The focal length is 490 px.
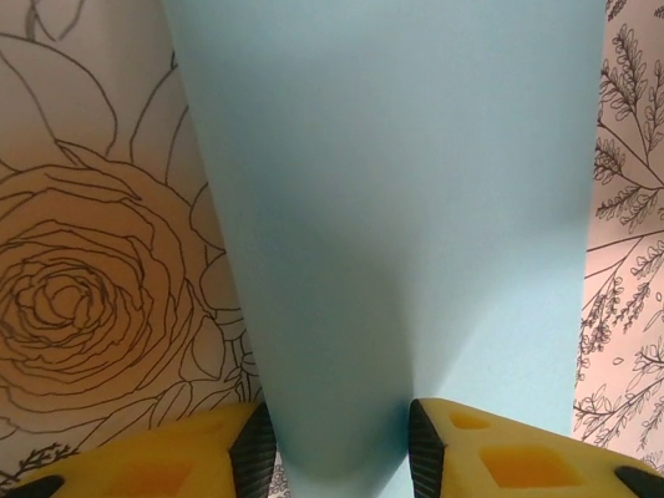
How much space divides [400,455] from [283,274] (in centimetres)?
5.6

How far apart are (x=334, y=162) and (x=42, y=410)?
5.9 cm

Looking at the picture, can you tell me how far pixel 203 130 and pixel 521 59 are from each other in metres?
0.06

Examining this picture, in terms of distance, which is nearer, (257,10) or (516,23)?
(257,10)

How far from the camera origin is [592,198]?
0.12 metres

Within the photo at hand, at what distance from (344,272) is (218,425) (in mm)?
33

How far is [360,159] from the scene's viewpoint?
8.2 centimetres

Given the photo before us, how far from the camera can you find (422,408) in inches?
3.34

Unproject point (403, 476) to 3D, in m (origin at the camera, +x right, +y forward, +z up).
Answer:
(0.016, 0.113, -0.053)

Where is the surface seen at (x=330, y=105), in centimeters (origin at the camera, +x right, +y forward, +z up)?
(0.0, 7.7, 2.3)

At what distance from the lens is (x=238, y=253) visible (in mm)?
78

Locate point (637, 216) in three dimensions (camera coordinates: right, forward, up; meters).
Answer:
(0.084, 0.133, 0.009)

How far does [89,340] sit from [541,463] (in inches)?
2.71

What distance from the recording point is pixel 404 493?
0.12 metres

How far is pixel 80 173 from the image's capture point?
0.07m

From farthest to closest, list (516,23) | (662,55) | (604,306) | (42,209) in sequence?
(604,306) > (662,55) > (516,23) > (42,209)

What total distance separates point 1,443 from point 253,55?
68 millimetres

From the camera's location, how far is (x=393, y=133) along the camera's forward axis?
0.275ft

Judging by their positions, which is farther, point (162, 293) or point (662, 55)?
point (662, 55)

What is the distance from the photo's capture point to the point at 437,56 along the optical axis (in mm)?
83

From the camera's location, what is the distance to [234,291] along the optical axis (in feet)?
0.27

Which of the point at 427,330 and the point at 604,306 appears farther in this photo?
the point at 604,306

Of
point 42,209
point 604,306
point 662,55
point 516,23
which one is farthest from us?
point 604,306
